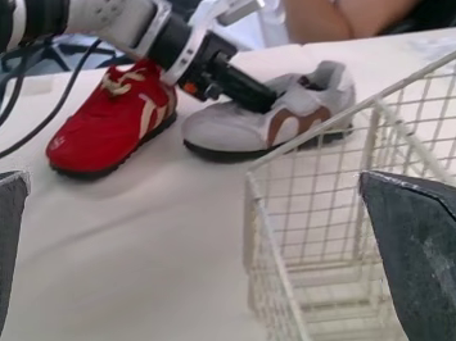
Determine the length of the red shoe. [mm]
130 mm
